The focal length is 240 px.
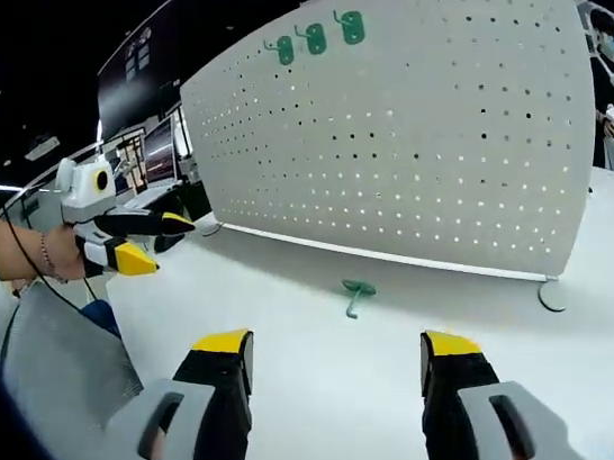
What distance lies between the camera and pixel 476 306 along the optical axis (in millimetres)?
213

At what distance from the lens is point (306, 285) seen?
1.081 ft

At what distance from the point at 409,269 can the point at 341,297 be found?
10.4 cm

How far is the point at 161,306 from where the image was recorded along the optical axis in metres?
0.345

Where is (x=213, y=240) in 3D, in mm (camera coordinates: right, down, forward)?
(-223, 25, 534)

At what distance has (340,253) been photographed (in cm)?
37.7

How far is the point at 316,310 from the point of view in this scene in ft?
0.920

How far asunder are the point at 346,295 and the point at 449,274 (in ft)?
0.460

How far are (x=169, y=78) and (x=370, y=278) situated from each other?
76.0 centimetres

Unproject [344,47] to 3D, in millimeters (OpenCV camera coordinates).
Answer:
(38, -212, 215)

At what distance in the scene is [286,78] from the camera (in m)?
0.280

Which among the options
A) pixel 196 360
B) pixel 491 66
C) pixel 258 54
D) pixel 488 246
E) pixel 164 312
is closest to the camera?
pixel 196 360

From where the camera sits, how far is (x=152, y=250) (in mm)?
569

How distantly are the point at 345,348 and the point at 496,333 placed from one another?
6.46 inches

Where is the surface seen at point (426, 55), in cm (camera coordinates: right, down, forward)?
(11.7, -17.8, 17.1)

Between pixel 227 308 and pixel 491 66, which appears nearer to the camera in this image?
pixel 491 66

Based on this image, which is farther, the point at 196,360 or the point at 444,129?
the point at 444,129

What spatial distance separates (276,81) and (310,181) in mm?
160

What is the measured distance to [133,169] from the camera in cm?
354.7

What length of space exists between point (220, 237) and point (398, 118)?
455 millimetres

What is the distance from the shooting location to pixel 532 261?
195mm

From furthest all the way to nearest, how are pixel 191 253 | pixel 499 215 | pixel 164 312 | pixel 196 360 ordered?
pixel 191 253, pixel 164 312, pixel 499 215, pixel 196 360

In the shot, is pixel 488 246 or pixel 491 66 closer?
pixel 491 66
